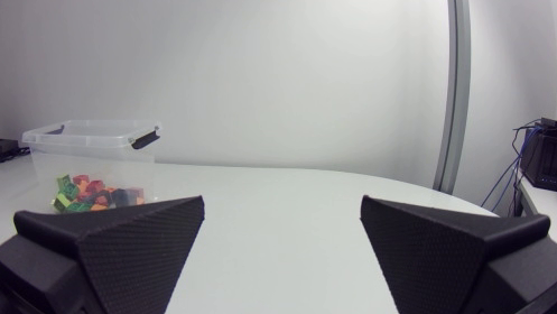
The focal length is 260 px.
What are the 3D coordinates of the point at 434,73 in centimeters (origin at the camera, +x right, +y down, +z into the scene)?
(57.0, -29.6, 77.1)

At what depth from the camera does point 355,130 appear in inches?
31.95

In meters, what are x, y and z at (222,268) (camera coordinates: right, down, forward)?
(-0.081, 0.163, 0.340)

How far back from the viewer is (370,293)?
0.29 m

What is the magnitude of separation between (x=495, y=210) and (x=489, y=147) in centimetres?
39.5

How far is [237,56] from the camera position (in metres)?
0.72

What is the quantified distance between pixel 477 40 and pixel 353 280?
103.8 cm

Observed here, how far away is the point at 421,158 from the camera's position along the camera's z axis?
2.811 feet

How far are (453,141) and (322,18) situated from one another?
542mm

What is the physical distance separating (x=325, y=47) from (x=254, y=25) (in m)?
0.23

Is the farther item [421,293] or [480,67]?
[480,67]

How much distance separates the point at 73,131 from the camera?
472mm

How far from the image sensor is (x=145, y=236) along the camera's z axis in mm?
63

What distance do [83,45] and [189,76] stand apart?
46.8 cm

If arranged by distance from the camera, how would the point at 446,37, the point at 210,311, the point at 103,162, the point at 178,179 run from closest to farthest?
the point at 210,311, the point at 103,162, the point at 178,179, the point at 446,37

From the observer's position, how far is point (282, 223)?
1.569ft

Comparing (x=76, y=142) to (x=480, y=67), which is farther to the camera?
(x=480, y=67)

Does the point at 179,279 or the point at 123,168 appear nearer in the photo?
the point at 179,279

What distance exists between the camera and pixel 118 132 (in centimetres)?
48.5

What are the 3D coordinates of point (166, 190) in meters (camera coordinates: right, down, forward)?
(-0.275, 0.085, 0.583)

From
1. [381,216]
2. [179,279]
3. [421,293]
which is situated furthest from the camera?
[179,279]

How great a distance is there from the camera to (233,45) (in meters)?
0.71

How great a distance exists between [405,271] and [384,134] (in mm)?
828
